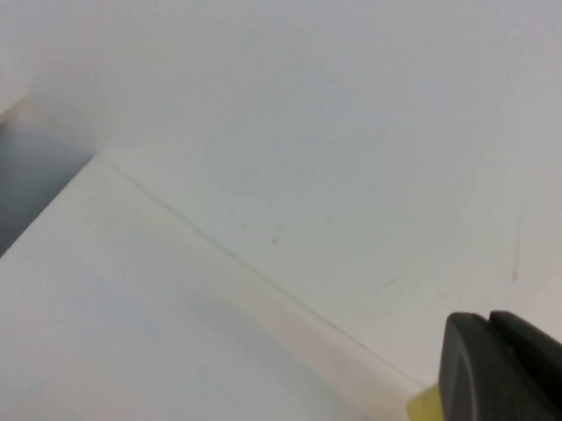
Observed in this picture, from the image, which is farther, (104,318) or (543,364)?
(104,318)

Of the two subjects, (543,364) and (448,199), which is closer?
(543,364)

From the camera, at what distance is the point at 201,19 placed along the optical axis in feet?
1.67

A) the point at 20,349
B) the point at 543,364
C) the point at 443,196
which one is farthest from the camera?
the point at 443,196

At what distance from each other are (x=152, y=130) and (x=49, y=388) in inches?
11.34

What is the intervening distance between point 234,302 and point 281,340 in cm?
7.3

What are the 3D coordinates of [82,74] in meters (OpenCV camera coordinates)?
(-0.197, -0.145, 0.542)

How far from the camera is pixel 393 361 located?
69.2 centimetres

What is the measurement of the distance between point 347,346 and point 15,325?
1.419ft

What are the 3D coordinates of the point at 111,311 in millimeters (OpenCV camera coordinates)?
(-145, 83, 468)

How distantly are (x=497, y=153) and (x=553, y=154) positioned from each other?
1.91 inches

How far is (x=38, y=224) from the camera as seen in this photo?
478 mm

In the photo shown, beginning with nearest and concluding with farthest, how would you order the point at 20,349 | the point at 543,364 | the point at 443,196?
the point at 543,364 → the point at 20,349 → the point at 443,196

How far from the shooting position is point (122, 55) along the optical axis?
0.53 metres

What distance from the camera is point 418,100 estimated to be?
48.4 cm

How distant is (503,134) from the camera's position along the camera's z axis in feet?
1.58

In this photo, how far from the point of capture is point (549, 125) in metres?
0.47

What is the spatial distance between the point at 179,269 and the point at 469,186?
0.32 m

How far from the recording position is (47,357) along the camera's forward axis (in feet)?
1.28

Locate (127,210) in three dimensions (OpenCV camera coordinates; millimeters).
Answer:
(-169, -7, 599)

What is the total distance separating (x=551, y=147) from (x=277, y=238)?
298 mm

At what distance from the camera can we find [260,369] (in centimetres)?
56.1

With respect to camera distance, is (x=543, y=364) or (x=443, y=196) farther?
(x=443, y=196)
